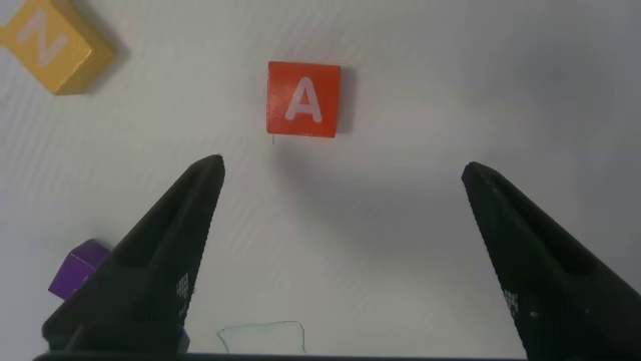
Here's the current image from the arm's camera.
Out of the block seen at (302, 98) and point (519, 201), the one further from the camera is the block seen at (302, 98).
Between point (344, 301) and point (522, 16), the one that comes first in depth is point (522, 16).
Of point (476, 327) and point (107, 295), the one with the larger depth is point (476, 327).
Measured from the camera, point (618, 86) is 144 mm away.
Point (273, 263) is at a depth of 176 mm.
